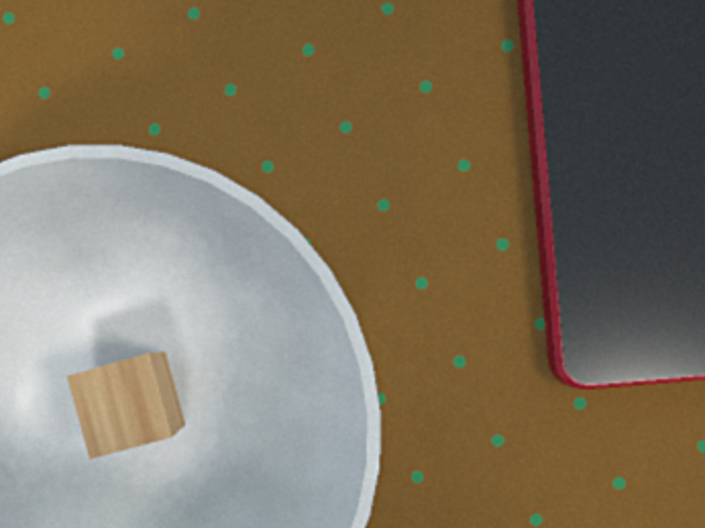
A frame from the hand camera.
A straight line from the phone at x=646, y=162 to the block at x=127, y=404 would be 182 mm long.
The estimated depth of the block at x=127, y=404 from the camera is 159 mm.
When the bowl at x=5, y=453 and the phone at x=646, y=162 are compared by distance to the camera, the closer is the bowl.
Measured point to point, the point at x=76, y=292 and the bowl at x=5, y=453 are 60 mm apart.
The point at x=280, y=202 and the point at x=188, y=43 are 65 mm apart.
